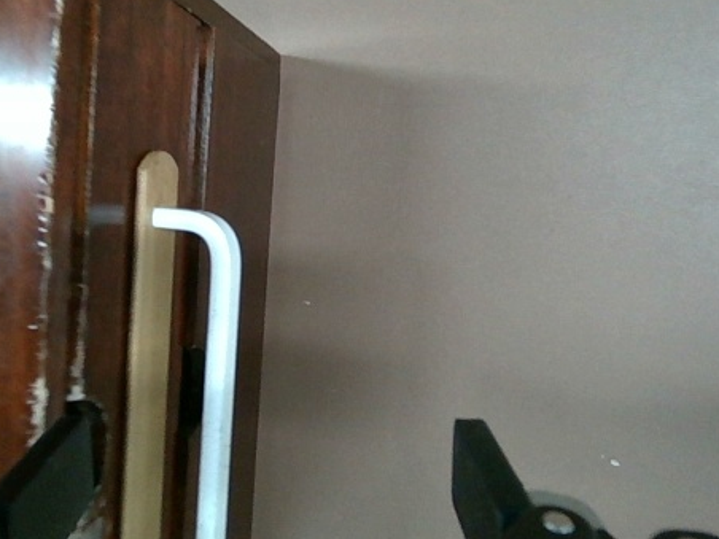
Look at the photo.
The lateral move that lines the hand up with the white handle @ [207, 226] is 26 mm to the left.
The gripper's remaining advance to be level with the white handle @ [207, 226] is 59 mm.
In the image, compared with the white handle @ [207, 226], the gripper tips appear lower.
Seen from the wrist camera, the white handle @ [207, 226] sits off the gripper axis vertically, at 54 mm up.
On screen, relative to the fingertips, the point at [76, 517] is lower.
